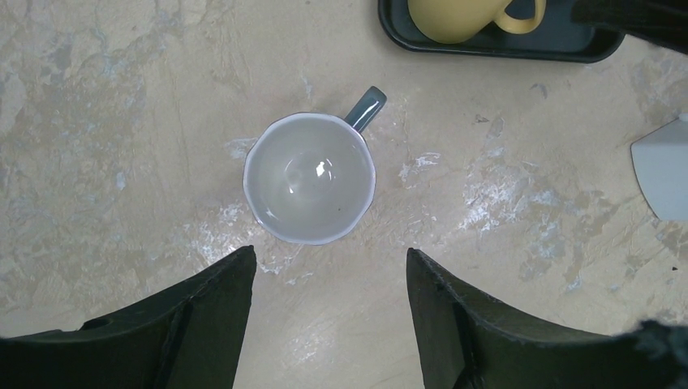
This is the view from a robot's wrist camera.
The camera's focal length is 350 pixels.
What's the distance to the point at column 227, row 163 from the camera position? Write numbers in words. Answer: three hundred twenty millimetres
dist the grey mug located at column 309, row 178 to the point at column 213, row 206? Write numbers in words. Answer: one hundred thirteen millimetres
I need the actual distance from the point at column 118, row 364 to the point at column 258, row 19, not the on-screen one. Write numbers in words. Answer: three hundred twenty millimetres
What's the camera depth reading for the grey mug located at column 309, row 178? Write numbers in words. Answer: two hundred sixty-four millimetres
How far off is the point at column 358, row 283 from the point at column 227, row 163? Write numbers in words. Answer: one hundred sixty-nine millimetres
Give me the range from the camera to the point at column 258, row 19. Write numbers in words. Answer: three hundred thirteen millimetres
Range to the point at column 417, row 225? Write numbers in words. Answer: three hundred forty-five millimetres
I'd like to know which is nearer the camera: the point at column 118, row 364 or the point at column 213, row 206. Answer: the point at column 118, row 364
